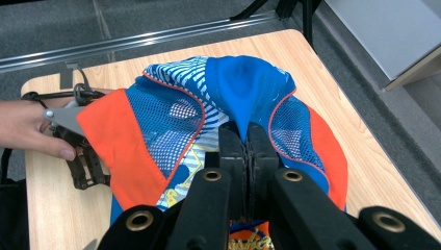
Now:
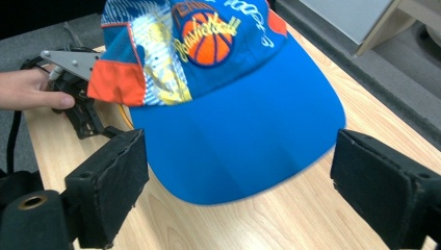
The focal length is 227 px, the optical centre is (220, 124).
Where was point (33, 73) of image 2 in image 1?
[35, 111]
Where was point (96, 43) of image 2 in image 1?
[118, 22]
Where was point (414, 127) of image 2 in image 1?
[428, 180]
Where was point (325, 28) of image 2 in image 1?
[358, 54]
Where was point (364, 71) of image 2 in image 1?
[389, 109]
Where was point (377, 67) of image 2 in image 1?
[403, 107]
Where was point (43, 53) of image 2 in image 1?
[45, 112]
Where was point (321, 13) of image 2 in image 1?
[359, 37]
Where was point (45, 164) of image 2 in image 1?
[35, 199]
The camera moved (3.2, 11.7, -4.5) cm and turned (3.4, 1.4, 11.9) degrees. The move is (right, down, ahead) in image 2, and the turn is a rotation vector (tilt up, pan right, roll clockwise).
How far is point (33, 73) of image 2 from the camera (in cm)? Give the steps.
Match in image 1: (35, 111)
Lens distortion: small
Without the rotation = (35, 111) rotated by (-3.4, -1.4, -11.9) degrees = (28, 164)
Parallax in y = 164 - 73 = 91 px
Pixels from centre = 164 - 124 = 40 px
Depth = (focal length * move down - pixels from centre * move ahead) / parallax = (227 * 11.7 - 40 * (-4.5)) / 91 = (2655.9 - (-180)) / 91 = 2835.9 / 91 = 31.2 cm
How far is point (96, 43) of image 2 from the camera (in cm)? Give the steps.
Match in image 1: (118, 22)
Lens distortion: small
Without the rotation = (118, 22) rotated by (-3.4, -1.4, -11.9) degrees = (96, 60)
Parallax in y = 60 - 43 = 17 px
Pixels from centre = 60 - 124 = -64 px
Depth = (focal length * move down - pixels from centre * move ahead) / parallax = (227 * 11.7 - (-64) * (-4.5)) / 17 = (2655.9 - 288) / 17 = 2367.9 / 17 = 139.3 cm
